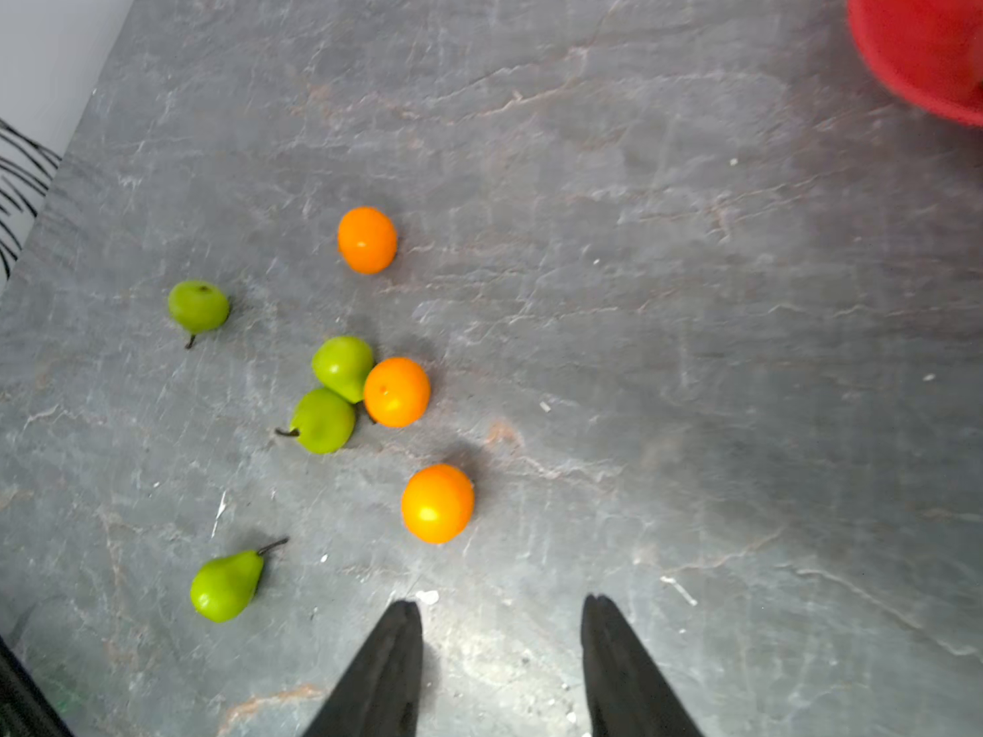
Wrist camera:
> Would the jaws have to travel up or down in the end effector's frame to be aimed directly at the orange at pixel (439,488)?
down
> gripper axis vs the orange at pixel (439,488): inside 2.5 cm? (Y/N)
N
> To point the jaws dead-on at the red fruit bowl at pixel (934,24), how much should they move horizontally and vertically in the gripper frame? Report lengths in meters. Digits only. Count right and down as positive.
(+0.171, -0.120)
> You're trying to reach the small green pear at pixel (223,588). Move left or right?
left
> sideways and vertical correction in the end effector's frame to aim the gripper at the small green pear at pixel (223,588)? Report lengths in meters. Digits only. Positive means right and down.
(-0.140, +0.112)
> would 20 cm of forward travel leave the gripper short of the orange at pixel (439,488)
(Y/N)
N
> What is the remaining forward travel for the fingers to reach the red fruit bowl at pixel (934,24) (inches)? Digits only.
5.8
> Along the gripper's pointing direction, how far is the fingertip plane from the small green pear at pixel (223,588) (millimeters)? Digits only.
97
